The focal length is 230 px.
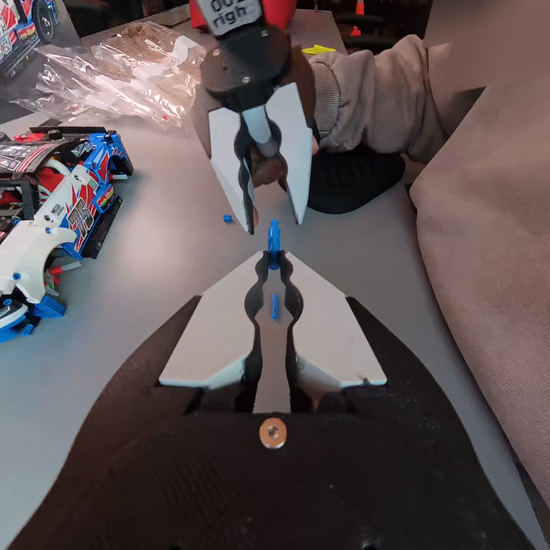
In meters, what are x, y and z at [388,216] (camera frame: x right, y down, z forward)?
(0.142, -0.073, 0.289)

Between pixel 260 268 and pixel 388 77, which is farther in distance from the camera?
pixel 388 77

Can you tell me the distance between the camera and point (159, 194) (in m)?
0.30

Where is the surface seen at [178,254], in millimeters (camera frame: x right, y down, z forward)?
(-101, -21, 242)

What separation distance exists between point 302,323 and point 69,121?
53.6 centimetres

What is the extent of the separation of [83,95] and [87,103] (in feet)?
0.09

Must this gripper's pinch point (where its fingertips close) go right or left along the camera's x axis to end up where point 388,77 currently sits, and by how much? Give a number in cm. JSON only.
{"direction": "right", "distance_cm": 12.8}

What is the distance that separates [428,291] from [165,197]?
32.1 cm

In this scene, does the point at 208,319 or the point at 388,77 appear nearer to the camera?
the point at 208,319

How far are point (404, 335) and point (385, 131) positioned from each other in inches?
9.77

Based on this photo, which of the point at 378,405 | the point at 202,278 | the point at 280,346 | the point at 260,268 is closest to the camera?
the point at 378,405

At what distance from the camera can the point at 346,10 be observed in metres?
4.18

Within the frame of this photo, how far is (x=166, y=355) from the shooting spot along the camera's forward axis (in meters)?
0.07

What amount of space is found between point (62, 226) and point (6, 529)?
0.682 ft

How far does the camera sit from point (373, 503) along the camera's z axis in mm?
41

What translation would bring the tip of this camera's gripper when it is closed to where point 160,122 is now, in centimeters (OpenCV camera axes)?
(-19.5, -24.6, 24.1)

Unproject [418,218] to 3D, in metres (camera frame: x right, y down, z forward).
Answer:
(0.160, -0.063, 0.257)

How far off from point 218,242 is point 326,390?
21.5 cm

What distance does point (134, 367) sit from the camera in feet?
0.22

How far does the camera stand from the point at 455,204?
21.8 centimetres

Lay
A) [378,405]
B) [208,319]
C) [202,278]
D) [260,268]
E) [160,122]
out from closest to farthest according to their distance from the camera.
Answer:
[378,405] → [208,319] → [260,268] → [202,278] → [160,122]

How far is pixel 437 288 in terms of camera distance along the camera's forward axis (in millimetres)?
211

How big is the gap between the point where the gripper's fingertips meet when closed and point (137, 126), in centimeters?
44.2

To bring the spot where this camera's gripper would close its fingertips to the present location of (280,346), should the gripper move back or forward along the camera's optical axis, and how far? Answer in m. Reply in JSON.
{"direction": "forward", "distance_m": 0.035}

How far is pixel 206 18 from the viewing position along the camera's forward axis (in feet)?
0.55

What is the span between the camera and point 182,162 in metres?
0.35

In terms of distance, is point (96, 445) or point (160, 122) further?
point (160, 122)
